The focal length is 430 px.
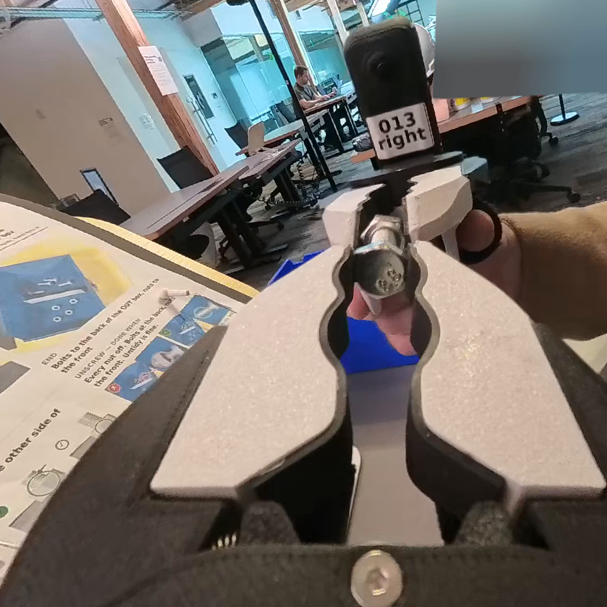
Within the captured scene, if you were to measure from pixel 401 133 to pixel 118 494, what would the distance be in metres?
0.26

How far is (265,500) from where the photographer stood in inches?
2.65

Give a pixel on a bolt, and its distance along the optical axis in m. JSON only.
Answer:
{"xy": [381, 273], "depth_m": 0.134}

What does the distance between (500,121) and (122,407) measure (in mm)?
1751

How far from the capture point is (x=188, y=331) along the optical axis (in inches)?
15.31

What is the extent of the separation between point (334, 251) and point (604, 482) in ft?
0.27

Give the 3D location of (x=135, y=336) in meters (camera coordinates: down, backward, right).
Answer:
(0.025, -0.368, -0.124)

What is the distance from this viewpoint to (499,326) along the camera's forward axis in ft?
0.28

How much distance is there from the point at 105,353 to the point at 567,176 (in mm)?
2925

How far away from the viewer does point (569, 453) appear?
6.1cm

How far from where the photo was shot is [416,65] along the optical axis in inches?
9.37

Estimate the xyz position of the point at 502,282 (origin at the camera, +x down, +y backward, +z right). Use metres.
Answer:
(-0.015, -0.279, 0.143)

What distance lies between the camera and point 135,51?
4.20 m

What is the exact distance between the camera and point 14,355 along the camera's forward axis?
32.9 cm

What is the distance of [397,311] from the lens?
24.6 centimetres
